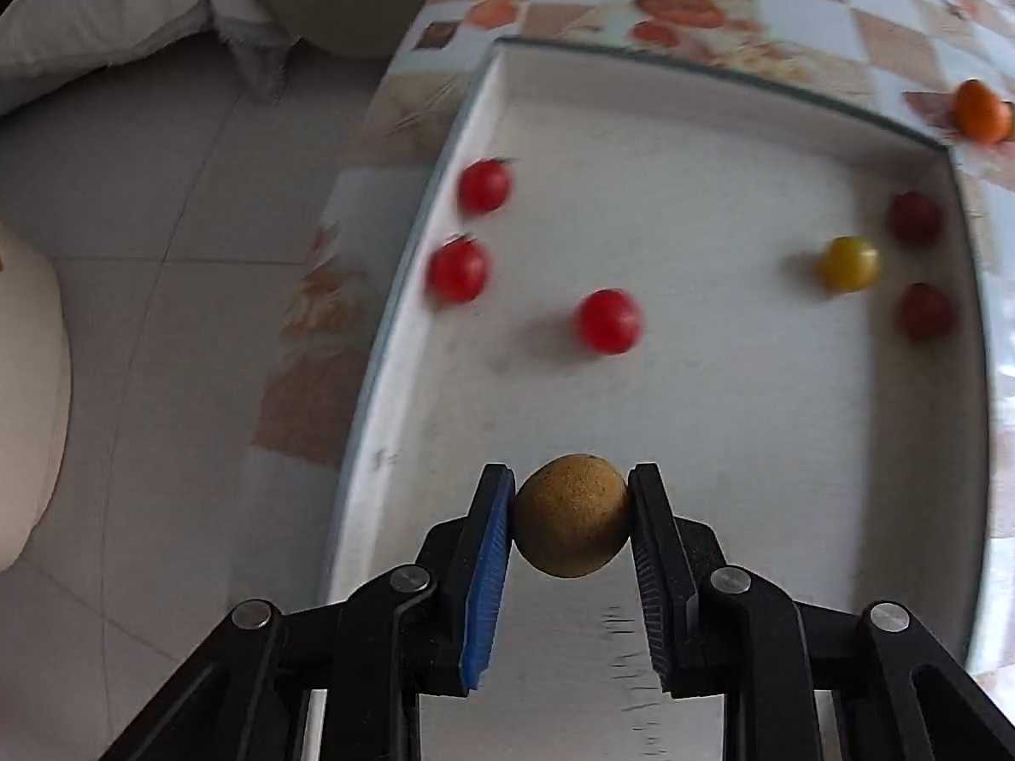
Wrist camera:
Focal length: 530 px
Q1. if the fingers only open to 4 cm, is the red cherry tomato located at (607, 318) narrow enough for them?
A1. yes

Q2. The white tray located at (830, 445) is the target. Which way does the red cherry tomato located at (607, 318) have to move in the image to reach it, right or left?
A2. right

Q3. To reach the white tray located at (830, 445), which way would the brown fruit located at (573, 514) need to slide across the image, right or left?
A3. right

